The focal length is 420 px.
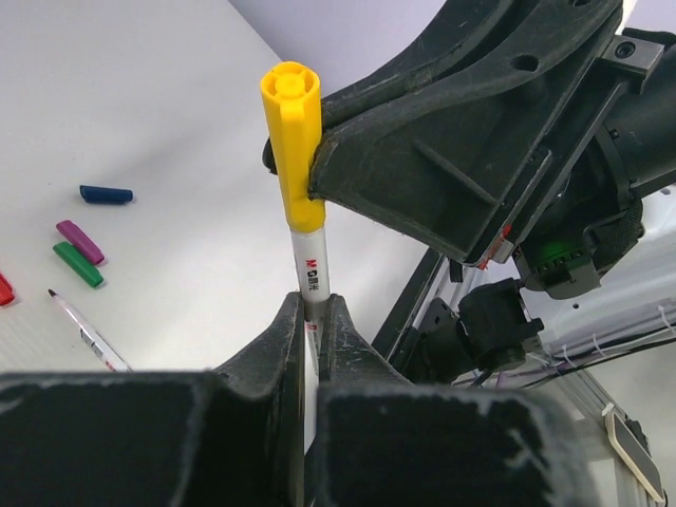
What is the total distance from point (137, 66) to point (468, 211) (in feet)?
1.58

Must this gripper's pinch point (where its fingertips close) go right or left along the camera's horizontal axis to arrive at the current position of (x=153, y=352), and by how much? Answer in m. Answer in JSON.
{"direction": "left", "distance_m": 0.146}

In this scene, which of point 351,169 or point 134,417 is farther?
point 351,169

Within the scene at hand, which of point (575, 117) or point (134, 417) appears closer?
point (134, 417)

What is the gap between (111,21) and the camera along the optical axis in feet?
1.59

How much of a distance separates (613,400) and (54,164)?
0.98 metres

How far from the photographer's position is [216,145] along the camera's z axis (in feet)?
1.61

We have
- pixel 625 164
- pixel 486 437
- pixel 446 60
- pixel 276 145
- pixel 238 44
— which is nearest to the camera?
pixel 486 437

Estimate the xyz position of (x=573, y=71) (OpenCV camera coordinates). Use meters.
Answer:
(0.076, -0.060, 0.132)

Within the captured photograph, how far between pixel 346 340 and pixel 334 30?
684mm

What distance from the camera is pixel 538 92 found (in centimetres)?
13.0

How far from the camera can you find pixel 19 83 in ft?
1.22

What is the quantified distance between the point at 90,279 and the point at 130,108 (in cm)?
21.5

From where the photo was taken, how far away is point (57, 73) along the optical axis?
403 mm

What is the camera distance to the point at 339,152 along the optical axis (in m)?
0.09

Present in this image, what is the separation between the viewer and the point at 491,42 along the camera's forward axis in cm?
14.0

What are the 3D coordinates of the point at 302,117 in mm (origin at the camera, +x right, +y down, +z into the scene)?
(-7, -28, 82)

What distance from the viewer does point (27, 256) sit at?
305mm

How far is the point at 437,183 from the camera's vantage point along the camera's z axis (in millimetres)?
126

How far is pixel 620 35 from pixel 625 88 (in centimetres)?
1.8

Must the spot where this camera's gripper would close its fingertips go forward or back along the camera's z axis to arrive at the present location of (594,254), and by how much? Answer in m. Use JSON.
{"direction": "forward", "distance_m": 0.103}

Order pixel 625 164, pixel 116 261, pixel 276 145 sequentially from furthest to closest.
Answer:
pixel 116 261
pixel 625 164
pixel 276 145

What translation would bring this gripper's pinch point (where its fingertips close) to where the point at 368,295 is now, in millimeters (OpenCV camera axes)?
(38, 30, 375)

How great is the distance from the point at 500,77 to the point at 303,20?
666 mm

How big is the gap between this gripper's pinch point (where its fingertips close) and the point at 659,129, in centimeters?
16.9

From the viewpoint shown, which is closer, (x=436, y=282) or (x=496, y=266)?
(x=436, y=282)

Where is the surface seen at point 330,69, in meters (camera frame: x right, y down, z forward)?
(-0.011, -0.316, 0.696)
